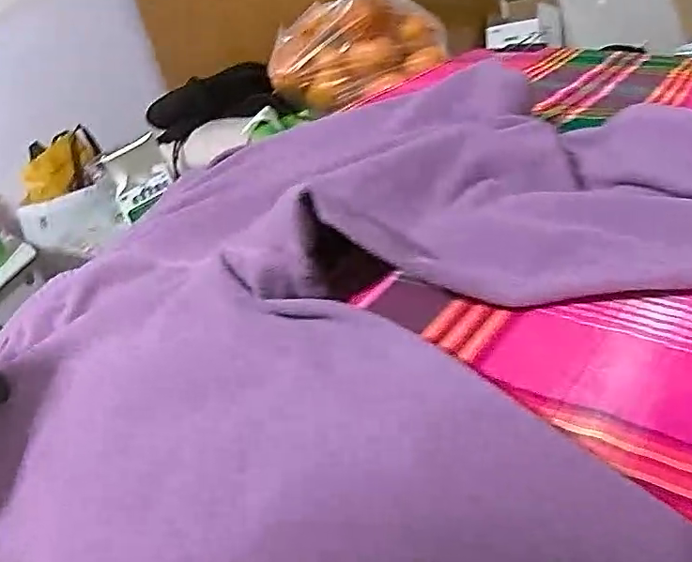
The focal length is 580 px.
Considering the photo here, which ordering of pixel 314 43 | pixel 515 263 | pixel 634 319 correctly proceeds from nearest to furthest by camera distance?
pixel 634 319, pixel 515 263, pixel 314 43

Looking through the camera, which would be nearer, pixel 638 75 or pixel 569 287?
pixel 569 287

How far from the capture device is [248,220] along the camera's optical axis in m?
0.353

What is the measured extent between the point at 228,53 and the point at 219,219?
1180 millimetres

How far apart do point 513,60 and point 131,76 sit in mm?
1418

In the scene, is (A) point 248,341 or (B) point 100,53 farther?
(B) point 100,53

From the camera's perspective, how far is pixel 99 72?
1557 millimetres

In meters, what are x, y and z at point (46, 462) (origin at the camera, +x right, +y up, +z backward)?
(-0.147, -0.072, -0.240)

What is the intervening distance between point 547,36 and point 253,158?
3.668ft

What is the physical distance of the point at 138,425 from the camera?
8.99 inches

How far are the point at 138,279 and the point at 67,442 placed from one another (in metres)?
0.117

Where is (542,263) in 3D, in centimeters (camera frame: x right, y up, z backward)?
(7.9, 0.9, -22.7)

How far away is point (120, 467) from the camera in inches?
8.39

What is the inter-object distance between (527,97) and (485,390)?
0.206 metres

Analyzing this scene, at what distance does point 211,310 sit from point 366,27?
0.708 meters

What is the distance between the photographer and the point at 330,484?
0.550 ft

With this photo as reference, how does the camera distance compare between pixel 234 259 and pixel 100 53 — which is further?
pixel 100 53

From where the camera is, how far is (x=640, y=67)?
47.2 centimetres

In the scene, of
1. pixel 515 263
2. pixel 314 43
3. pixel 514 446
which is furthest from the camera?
pixel 314 43

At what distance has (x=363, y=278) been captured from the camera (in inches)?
10.58

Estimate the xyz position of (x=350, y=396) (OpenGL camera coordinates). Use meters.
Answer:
(0.001, -0.039, -0.192)

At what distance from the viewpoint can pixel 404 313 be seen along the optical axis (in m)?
0.242

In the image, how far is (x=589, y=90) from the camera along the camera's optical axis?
43.5 centimetres
